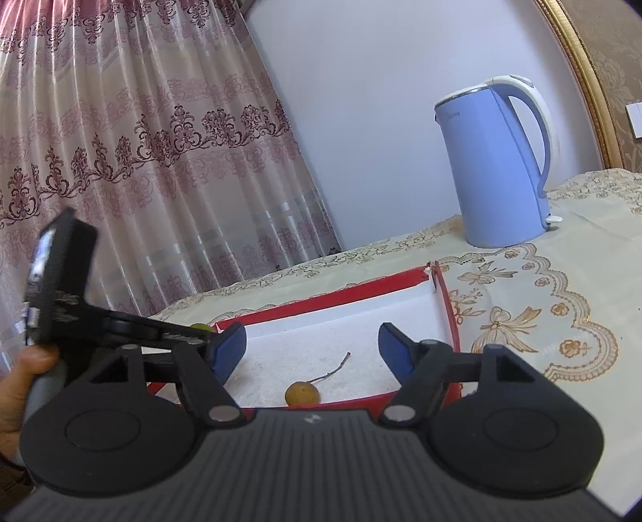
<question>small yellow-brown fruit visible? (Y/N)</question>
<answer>Y.</answer>
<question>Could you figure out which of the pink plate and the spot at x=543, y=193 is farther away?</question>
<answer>I don't see the pink plate anywhere in the frame.</answer>
